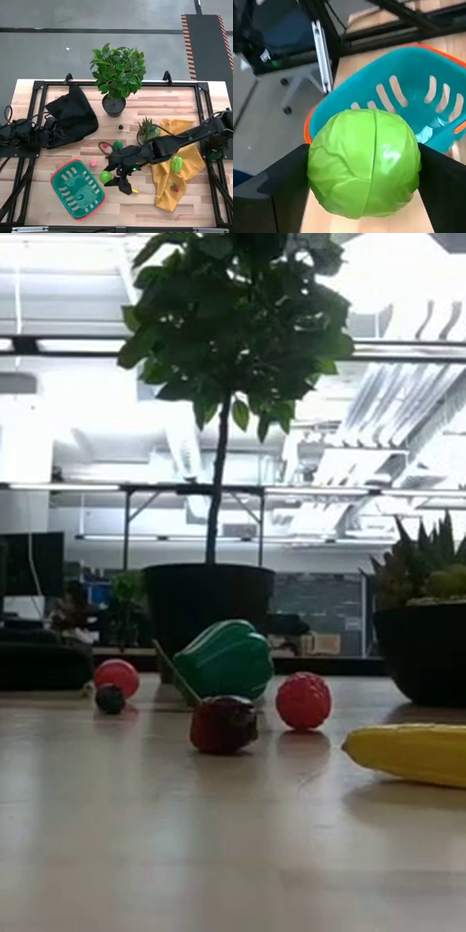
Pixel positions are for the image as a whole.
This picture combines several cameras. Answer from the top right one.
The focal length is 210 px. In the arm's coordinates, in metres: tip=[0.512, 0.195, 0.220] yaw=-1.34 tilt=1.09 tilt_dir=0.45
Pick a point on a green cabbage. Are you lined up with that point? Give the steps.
Green cabbage: at (364, 161)
Spot straight below the gripper: (363, 152)
Offset right in the picture ≈ 0.007 m
Offset up in the picture ≈ -0.016 m
Picture right, in the arm's axes = (cos(yaw), sin(yaw)) = (cos(-1.34), sin(-1.34)) = (0.229, -0.973)
Picture up, in the arm's axes = (-sin(yaw), cos(yaw)) = (0.973, 0.229)
Move = offset right × picture right + offset up × picture up = 0.007 × (0.229, -0.973) + (-0.016) × (0.973, 0.229) = (-0.014, -0.010) m
Goal = tip + move = (0.512, 0.195) + (-0.014, -0.010) = (0.498, 0.185) m
Length of the move = √((-0.014)² + (-0.010)²) = 0.017 m
Lined up (within 0.02 m)? 0.017 < 0.02, so yes
